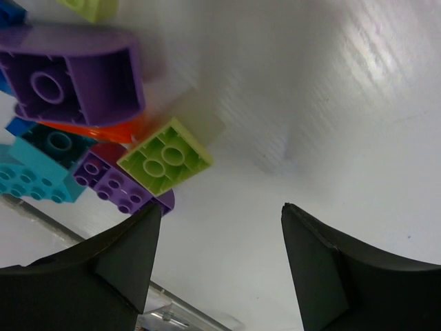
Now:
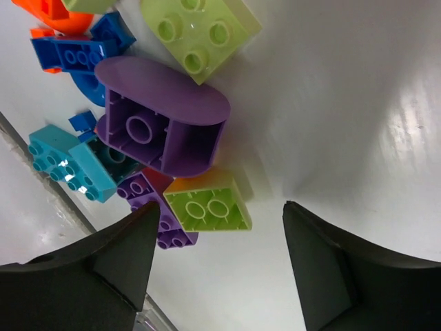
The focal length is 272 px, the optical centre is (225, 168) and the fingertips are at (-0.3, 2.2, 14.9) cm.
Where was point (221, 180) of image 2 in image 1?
[163, 123]
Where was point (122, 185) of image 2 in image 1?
[79, 171]
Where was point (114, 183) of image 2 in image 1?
[67, 171]
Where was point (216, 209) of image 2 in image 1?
[172, 157]
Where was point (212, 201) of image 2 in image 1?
[164, 150]
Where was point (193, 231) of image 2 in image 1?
[163, 192]
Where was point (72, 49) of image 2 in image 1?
out of view
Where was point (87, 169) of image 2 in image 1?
[40, 169]
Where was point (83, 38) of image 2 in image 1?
out of view
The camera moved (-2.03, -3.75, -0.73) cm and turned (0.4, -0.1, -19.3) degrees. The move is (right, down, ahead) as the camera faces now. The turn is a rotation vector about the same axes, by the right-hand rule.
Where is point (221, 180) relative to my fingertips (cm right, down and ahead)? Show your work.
In image 1: (163, 123)
Lens distortion: small
Corrected for the turn = (163, 123) rotated by (-0.4, 0.1, 19.3) degrees = (182, 107)
Parallax in y = 107 - 180 = -73 px
Pixels from centre = 107 - 168 = -61 px
Depth = (focal length * move down - pixels from centre * move ahead) / parallax = (272 * (-3.75) - (-61) * (-0.73)) / (-73) = (-1020 - 44.53) / (-73) = -1064.53 / (-73) = 14.6 cm
Right of the camera = (x - centre x) * depth / focal length = (221 - 225) * 14.6 / 272 = -0.2 cm
Down from the camera = (y - centre y) * depth / focal length = (180 - 168) * 14.6 / 272 = 0.6 cm
From the fingertips = (right, down, depth) - fingertips = (-0.2, 0.6, 14.6) - (-0.3, 2.2, 14.9) = (0.1, -1.6, -0.3) cm
Between the fingers? maybe
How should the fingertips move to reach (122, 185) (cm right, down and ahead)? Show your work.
In image 1: (79, 171)
Lens distortion: small
Corrected for the turn = (79, 171) rotated by (-0.4, 0.1, 19.3) degrees = (87, 125)
Parallax in y = 125 - 185 = -60 px
Pixels from centre = 125 - 168 = -43 px
Depth = (focal length * move down - pixels from centre * move ahead) / parallax = (272 * (-3.75) - (-43) * (-0.73)) / (-60) = (-1020 - 31.39) / (-60) = -1051.39 / (-60) = 17.5 cm
Right of the camera = (x - centre x) * depth / focal length = (122 - 225) * 17.5 / 272 = -6.6 cm
Down from the camera = (y - centre y) * depth / focal length = (185 - 168) * 17.5 / 272 = 1.1 cm
From the fingertips = (right, down, depth) - fingertips = (-6.6, 1.1, 17.5) - (-0.3, 2.2, 14.9) = (-6.3, -1.1, 2.6) cm
Between the fingers? no
